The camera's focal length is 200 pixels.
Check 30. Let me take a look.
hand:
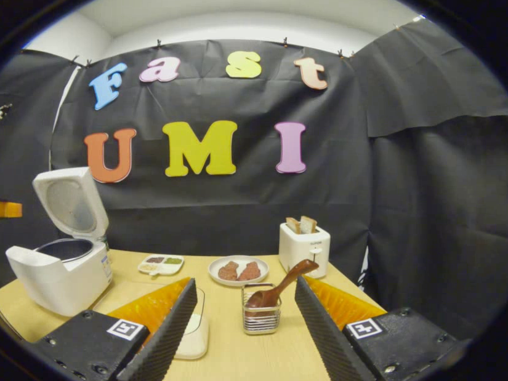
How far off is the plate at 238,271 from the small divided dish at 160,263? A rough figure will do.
Approx. 0.30 m
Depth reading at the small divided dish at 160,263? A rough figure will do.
Approx. 0.63 m
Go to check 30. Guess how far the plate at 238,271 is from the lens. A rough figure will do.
Approx. 0.62 m
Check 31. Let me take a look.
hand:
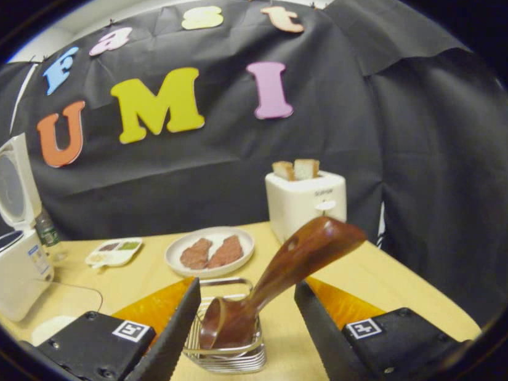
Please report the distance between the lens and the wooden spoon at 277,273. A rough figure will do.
Approx. 0.10 m
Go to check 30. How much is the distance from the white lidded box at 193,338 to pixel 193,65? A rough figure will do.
Approx. 1.29 m
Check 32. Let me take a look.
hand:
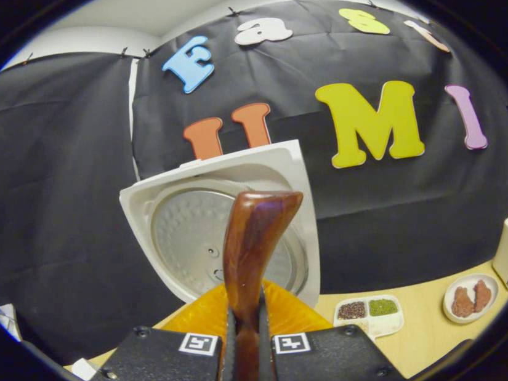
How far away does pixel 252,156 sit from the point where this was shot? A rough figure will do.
Approx. 0.14 m
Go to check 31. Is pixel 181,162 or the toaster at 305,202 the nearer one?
The toaster at 305,202
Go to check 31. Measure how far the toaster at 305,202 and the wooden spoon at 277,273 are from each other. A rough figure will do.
Approx. 0.24 m
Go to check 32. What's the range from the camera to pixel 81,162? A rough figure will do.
Approx. 0.61 m
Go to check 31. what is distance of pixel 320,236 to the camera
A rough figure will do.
Approx. 0.08 m
